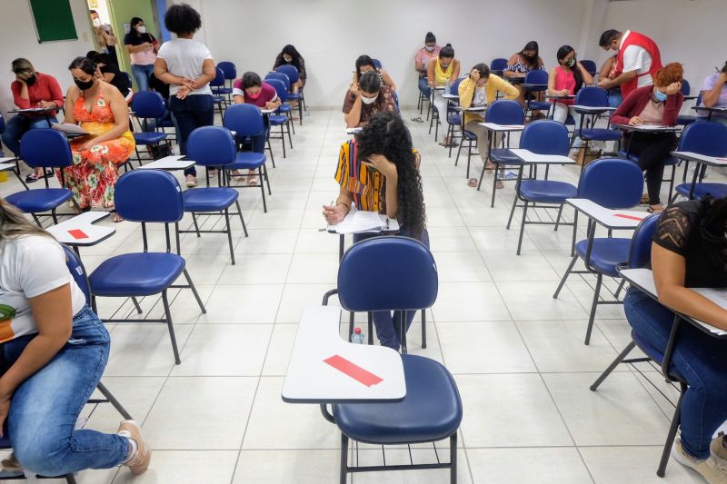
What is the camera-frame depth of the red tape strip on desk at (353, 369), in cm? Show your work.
Edge pixels: (327, 357), (377, 384)
Actual span across the view ~ 17.0 cm
Span in pixels = sqrt((377 - 327)**2 + (384 - 357)**2) = 57 px
Focal length ~ 460 px
Depth = focal length * actual span / span in pixels = 460 * 17.0 / 57 = 137.2 cm
